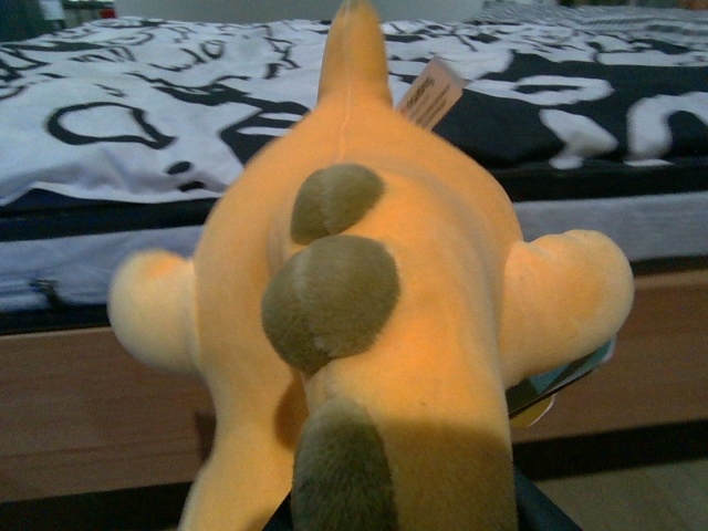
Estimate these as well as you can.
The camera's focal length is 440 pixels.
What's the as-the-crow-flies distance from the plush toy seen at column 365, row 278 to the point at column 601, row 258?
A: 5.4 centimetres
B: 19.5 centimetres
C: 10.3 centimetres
C
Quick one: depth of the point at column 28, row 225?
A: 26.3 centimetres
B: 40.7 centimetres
A
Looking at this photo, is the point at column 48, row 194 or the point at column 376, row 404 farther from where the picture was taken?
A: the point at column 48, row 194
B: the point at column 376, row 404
A
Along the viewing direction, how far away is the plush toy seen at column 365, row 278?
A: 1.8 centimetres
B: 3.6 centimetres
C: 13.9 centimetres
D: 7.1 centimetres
D
